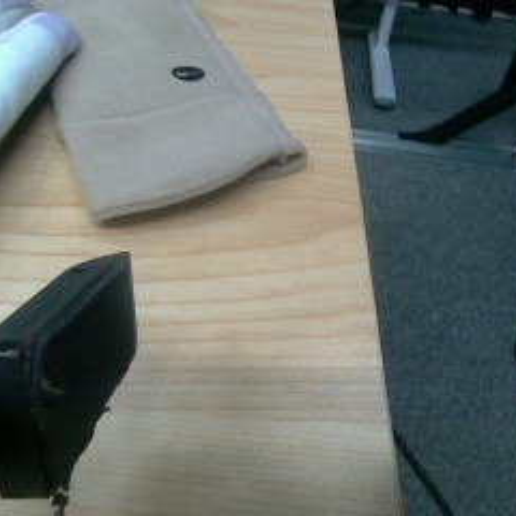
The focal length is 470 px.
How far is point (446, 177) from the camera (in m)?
1.23
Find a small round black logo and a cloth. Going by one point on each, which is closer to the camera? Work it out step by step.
Small round black logo: at (190, 74), depth ≈ 21.1 cm
Cloth: at (173, 130), depth ≈ 18.5 cm
Depths: 18.5 < 21.1
Answer: cloth
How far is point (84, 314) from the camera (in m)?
0.07
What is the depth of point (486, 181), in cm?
123.1
